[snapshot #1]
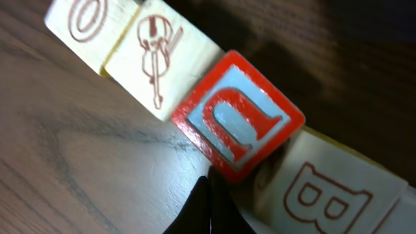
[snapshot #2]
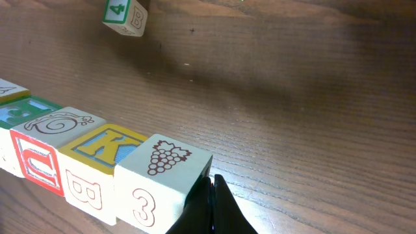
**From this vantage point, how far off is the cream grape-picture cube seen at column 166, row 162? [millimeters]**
It's about 88 mm away.

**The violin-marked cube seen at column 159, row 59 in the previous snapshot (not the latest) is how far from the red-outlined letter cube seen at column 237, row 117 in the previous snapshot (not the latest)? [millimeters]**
Somewhere around 31 mm.

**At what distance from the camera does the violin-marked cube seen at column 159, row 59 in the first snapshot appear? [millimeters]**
It's about 67 mm away.

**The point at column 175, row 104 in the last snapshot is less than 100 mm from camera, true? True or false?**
False.

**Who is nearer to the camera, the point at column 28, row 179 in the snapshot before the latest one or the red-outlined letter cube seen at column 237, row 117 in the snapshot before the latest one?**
The red-outlined letter cube seen at column 237, row 117 in the snapshot before the latest one sits closer.

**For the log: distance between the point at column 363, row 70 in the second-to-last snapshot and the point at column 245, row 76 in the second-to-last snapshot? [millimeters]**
Approximately 51 mm.

